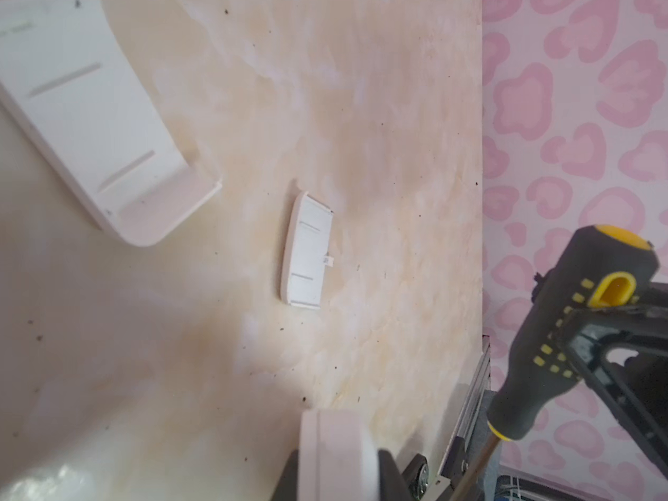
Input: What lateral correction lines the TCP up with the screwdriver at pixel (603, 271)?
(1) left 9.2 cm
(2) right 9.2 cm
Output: 2
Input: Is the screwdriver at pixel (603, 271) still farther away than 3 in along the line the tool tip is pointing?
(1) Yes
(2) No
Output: 2
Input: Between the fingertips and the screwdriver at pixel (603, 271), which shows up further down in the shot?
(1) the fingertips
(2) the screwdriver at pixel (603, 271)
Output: 1
